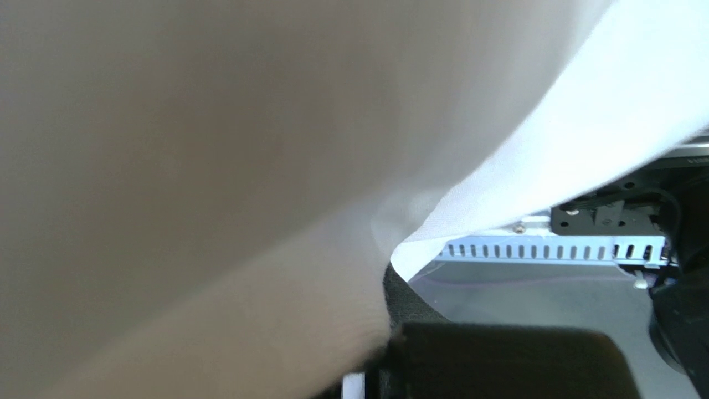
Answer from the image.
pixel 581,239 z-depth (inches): 12.6
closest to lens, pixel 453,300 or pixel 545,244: pixel 545,244
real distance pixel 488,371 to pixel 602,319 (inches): 15.8
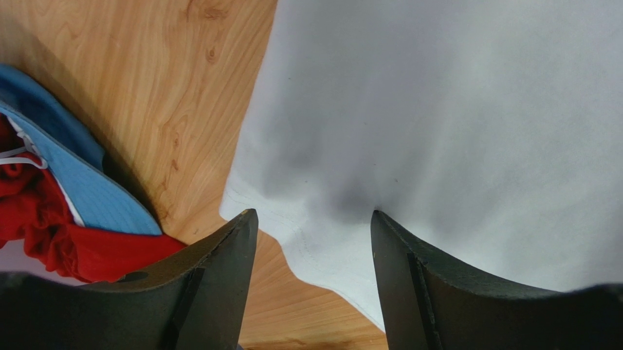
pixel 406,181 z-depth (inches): 5.7
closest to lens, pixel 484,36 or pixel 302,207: pixel 484,36
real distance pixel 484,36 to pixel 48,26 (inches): 10.0
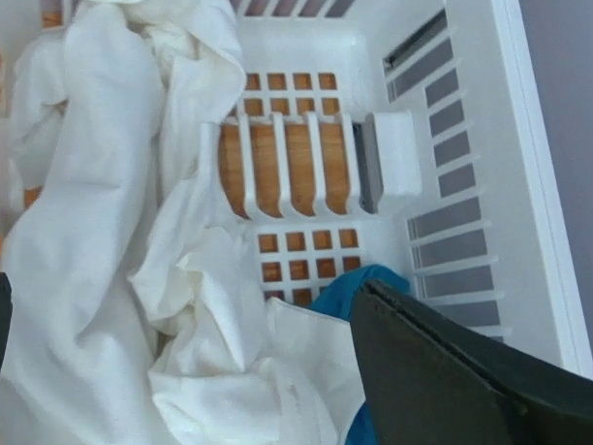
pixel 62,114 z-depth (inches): 13.7
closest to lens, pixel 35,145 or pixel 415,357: pixel 415,357
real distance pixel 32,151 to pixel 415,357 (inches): 11.2
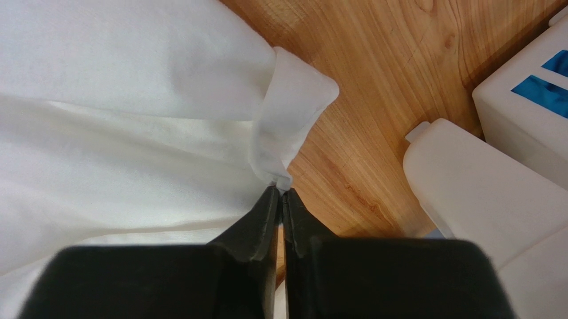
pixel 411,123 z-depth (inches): 8.7
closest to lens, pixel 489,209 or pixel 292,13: pixel 292,13
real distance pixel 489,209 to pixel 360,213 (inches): 5.0
